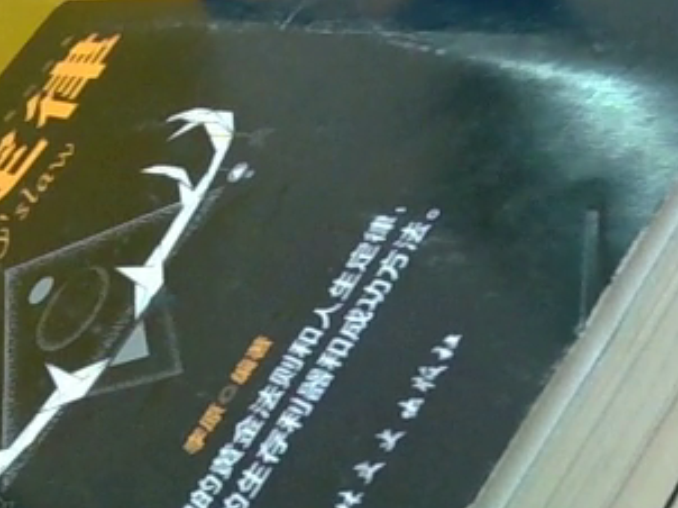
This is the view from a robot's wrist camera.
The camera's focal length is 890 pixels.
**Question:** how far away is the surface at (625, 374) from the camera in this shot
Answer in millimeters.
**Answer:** 89 mm

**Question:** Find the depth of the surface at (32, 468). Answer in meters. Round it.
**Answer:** 0.13 m

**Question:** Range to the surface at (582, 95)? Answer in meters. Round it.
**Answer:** 0.10 m

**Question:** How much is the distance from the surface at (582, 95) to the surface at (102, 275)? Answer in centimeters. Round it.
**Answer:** 8 cm

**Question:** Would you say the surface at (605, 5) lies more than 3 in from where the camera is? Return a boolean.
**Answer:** True

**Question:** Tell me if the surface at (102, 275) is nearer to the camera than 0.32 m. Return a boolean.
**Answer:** True

